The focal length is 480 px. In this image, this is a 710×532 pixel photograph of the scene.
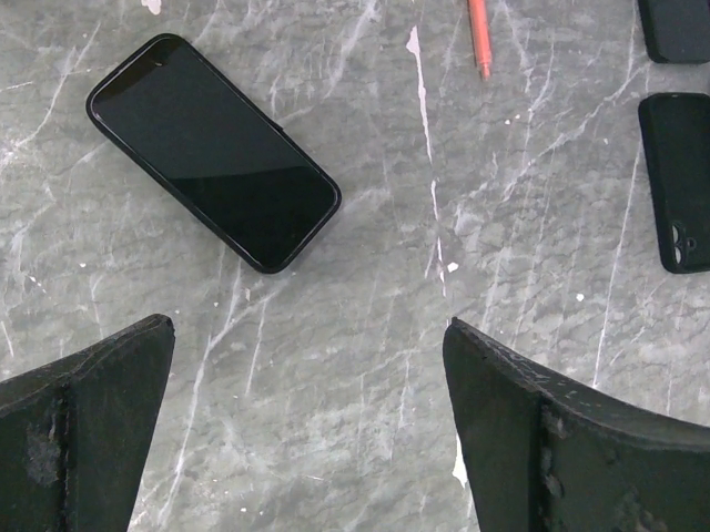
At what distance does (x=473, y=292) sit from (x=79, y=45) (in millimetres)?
299

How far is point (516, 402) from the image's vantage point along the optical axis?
93mm

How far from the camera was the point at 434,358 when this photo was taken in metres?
0.334

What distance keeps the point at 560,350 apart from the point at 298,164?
239 mm

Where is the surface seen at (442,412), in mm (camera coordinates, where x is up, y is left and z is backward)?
(-101, -59, -333)

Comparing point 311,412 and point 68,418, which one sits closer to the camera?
point 68,418

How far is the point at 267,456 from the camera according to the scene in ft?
0.958

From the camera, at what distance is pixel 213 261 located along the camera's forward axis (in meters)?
0.290

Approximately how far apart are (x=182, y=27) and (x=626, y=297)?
383 mm

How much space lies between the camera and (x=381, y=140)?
13.15 inches

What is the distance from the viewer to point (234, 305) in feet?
0.959

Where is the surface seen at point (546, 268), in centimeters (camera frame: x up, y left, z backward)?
(-0.2, -14.4, -37.1)

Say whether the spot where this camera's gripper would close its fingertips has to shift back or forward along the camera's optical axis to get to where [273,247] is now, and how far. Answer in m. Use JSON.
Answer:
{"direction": "forward", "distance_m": 0.144}

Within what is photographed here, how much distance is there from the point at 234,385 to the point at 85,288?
0.103 m

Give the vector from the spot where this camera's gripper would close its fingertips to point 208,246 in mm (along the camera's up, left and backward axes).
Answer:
(30, 76, -142)

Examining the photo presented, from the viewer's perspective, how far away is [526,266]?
0.365 meters

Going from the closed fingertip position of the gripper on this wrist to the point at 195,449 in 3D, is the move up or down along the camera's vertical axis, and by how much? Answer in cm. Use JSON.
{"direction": "down", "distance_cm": 9.1}

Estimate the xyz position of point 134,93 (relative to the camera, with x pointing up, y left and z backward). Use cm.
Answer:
(10.1, 13.0, -27.3)

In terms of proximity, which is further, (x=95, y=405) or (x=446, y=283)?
(x=446, y=283)

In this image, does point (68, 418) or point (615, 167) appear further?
point (615, 167)

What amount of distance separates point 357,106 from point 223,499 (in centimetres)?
26.7

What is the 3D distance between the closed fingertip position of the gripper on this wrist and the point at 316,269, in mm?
164

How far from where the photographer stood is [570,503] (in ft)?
0.239

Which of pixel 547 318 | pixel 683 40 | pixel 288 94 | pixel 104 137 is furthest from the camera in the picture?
pixel 683 40

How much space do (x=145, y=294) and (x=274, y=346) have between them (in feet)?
0.274

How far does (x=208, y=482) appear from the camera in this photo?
0.279m

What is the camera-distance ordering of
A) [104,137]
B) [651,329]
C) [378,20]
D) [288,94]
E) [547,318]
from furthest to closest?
1. [651,329]
2. [547,318]
3. [378,20]
4. [288,94]
5. [104,137]
